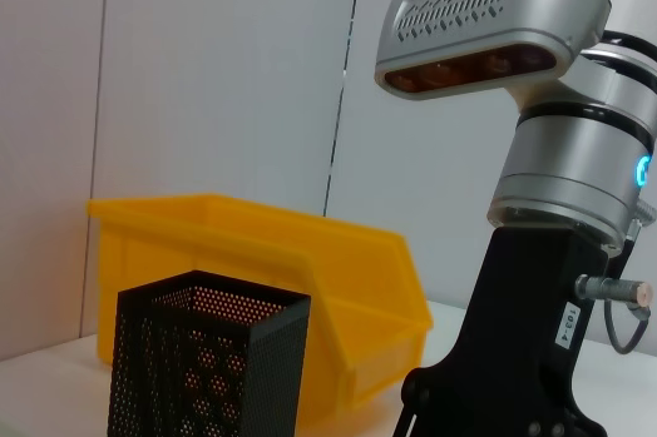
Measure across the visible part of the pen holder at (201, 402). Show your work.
Real span ≈ 9.5 cm
Opposite edges: (110, 398), (295, 420)
Span in pixels = √((295 − 110)² + (420 − 398)²) = 186 px
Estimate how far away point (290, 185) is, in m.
0.869
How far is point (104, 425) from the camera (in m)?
0.467
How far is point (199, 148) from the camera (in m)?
0.705
